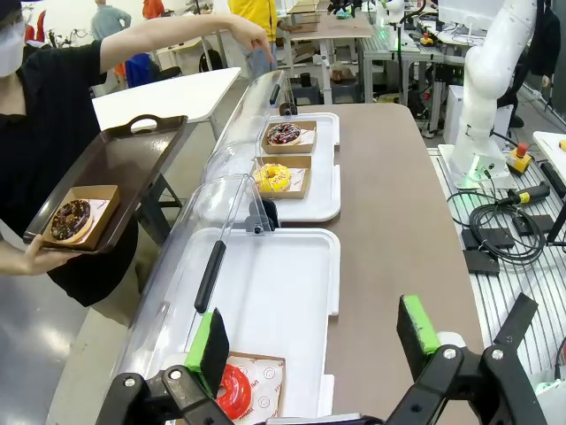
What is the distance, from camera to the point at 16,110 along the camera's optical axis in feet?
1.34

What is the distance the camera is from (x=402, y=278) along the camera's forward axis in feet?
1.75

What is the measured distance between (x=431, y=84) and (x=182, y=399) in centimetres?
254.5

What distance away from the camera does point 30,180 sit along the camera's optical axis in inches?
17.97

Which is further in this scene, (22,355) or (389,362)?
(22,355)

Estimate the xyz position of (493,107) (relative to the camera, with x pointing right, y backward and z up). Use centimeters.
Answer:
(59.8, -73.4, 30.9)

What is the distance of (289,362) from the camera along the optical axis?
45.0cm

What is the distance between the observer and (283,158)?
793 millimetres

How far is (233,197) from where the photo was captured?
471 mm

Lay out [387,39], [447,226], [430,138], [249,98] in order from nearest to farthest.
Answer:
[447,226] < [249,98] < [387,39] < [430,138]

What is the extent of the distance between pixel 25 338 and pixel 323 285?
2.11m

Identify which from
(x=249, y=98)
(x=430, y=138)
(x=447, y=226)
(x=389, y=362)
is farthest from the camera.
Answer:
(x=430, y=138)

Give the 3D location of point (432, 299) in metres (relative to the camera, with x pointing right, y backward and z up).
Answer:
(0.255, -0.493, -0.141)

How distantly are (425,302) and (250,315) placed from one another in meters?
0.30

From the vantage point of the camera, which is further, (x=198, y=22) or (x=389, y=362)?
(x=198, y=22)

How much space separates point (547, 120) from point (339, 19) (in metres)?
2.33

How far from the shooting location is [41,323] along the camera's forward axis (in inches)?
62.27

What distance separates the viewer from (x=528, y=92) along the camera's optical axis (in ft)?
9.15

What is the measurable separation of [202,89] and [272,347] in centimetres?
125.4

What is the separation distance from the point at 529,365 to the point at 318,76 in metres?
2.31

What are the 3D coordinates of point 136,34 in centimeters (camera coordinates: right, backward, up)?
(-32.3, -57.8, 40.4)

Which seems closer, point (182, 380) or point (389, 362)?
point (182, 380)

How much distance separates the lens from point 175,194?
7.134 ft
